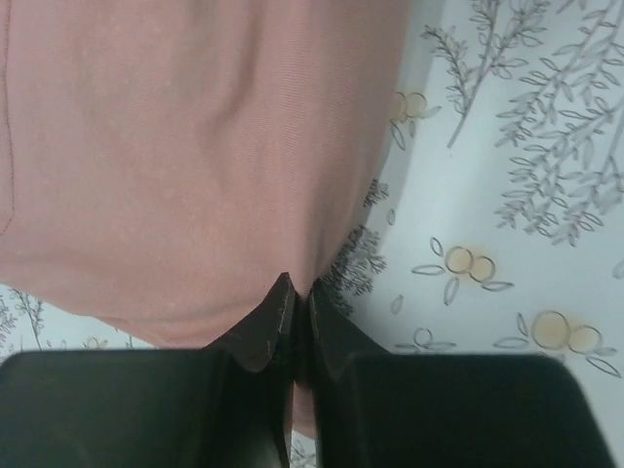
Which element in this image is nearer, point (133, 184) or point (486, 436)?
point (486, 436)

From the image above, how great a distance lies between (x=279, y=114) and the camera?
151mm

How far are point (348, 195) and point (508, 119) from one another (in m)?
0.060

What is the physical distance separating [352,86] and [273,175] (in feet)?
0.151

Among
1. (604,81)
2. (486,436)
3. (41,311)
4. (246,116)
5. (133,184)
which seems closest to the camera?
(486,436)

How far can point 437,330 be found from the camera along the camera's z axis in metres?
0.139

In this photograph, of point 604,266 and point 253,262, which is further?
point 253,262

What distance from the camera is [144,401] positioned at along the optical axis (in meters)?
0.030

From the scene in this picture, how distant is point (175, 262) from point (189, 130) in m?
0.060

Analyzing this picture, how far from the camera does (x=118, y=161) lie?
185 millimetres

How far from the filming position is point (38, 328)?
0.216 meters

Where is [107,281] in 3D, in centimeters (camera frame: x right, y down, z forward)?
(-9.9, 2.2, 19.1)

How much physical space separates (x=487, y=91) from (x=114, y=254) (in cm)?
17.8

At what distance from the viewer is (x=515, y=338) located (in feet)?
0.427

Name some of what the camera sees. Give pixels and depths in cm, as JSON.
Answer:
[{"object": "pink cloth", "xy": [195, 166], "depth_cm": 16.8}]

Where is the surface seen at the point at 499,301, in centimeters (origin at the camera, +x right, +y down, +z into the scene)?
(6.7, 2.2, 13.1)

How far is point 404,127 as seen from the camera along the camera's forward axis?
13.9cm

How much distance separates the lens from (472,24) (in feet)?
0.424
